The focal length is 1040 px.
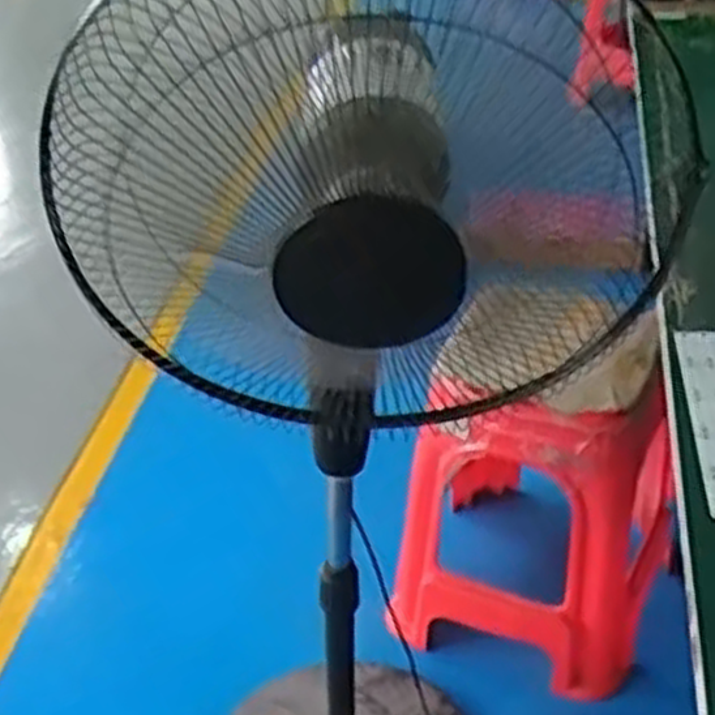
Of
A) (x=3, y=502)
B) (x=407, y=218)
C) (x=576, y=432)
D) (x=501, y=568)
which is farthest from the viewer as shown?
(x=3, y=502)

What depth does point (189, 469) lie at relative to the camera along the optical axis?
1.881 meters

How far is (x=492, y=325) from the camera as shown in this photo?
81.6 cm

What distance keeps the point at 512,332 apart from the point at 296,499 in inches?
43.92

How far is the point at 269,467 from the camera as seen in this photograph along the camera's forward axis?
187.3cm

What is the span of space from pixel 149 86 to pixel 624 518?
34.31 inches

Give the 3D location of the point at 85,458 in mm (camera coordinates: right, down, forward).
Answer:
(-475, 180, 1825)

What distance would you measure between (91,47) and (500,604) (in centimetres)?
98.3

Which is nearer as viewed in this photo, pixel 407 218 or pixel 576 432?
pixel 407 218

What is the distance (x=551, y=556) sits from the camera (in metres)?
1.742

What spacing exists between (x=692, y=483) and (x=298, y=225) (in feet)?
1.085

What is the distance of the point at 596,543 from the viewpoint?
130.7 centimetres

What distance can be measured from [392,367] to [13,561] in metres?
1.006

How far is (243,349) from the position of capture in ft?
2.850

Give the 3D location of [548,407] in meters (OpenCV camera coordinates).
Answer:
(0.229, 0.061, 1.232)

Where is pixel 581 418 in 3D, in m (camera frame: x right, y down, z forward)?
(0.270, 0.074, 1.238)

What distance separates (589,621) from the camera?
1.347 metres

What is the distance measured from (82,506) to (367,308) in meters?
1.216

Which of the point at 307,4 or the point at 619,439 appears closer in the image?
the point at 307,4

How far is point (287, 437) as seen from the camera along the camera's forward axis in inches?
73.20

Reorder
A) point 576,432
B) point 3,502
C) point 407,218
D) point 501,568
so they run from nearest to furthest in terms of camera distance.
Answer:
point 407,218
point 576,432
point 501,568
point 3,502

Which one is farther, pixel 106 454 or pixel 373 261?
pixel 106 454

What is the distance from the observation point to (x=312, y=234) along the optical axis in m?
0.636
